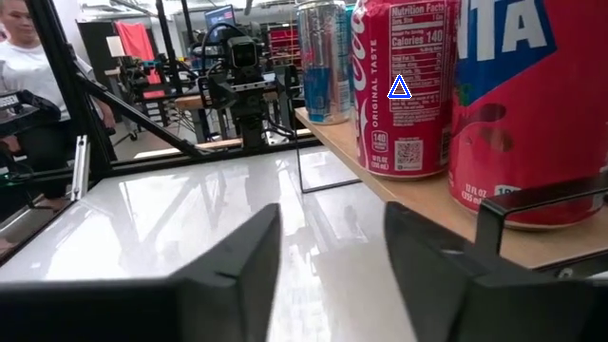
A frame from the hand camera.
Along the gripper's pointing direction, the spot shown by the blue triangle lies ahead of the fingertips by 104 millimetres.
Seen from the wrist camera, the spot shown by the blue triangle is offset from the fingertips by 49 millimetres right.
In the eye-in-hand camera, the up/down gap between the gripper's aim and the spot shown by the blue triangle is 38 millimetres up.
